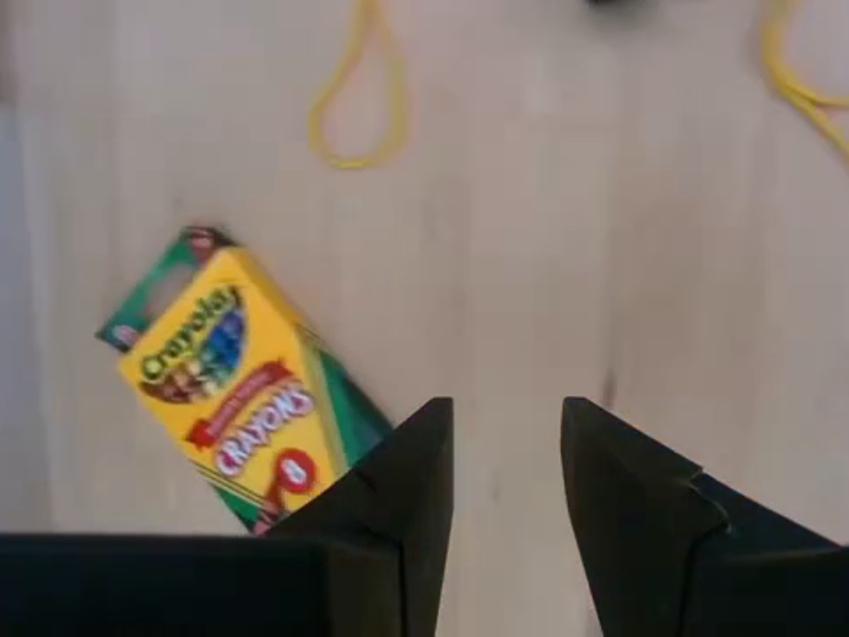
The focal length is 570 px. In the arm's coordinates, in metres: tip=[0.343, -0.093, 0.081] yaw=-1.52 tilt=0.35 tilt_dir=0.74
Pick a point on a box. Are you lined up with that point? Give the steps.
Box: pixel (257, 400)
Going straight down, the gripper lands at: (542, 359)
Gap right in the picture ≈ -0.103 m
Gap up in the picture ≈ -0.017 m
Picture right, in the arm's axes = (cos(yaw), sin(yaw)) = (cos(-1.52), sin(-1.52)) = (0.051, -0.999)
Picture up, in the arm's axes = (-sin(yaw), cos(yaw)) = (0.999, 0.051)
Move = gap right * picture right + gap up * picture up = -0.103 * (0.051, -0.999) + (-0.017) * (0.999, 0.051) = (-0.022, 0.102) m
Goal = tip + move = (0.343, -0.093) + (-0.022, 0.102) = (0.321, 0.009) m
Length of the move = sqrt((-0.022)^2 + 0.102^2) = 0.104 m
Lined up (within 0.02 m)? 0.104 >= 0.02, so no
